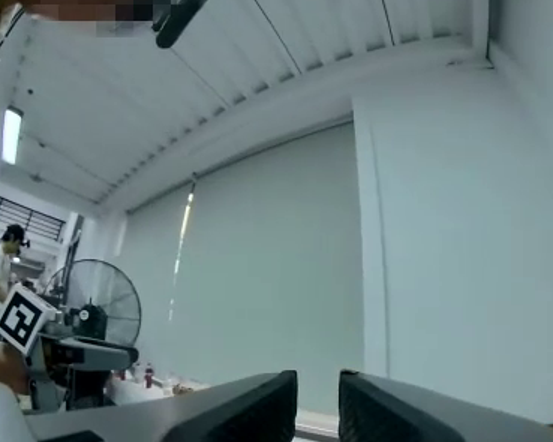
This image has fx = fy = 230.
the point at 225,318 depth (from camera) (m): 1.51
the point at 108,310 camera distance (m): 1.40
camera depth of the point at 201,268 (m): 1.86
the point at 230,261 z-depth (m): 1.70
farther target (the point at 459,120, the point at 179,375): point at 179,375
camera-to-point at 161,168 distance (m): 2.56
3D distance between the point at 201,268 and the point at 108,310 (m): 0.78
the point at 459,120 to the point at 225,318 straight line (m): 1.93
